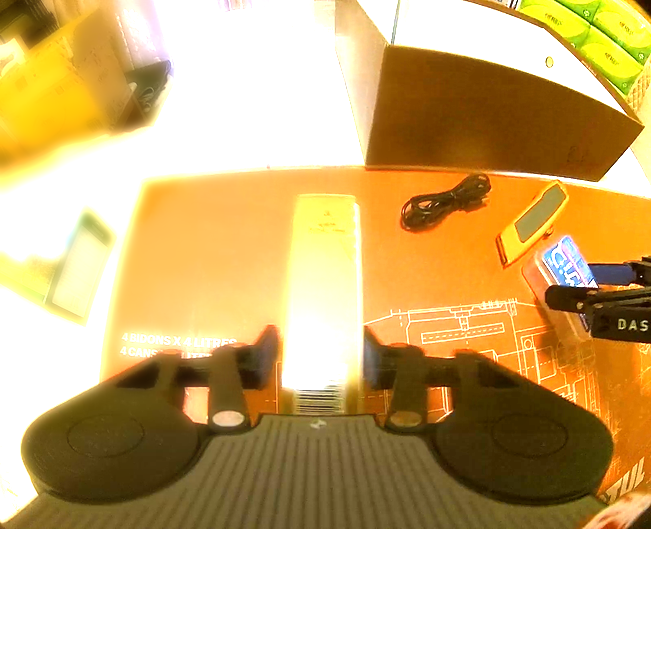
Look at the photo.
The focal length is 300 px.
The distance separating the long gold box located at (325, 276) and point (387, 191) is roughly 0.130 m.
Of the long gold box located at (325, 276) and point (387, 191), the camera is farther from point (387, 191).
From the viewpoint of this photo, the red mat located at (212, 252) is 0.220 m away.
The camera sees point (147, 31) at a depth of 0.971 m.
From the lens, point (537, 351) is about 0.184 m away.
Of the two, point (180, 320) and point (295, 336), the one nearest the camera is point (295, 336).
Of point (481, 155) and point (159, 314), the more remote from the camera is point (481, 155).
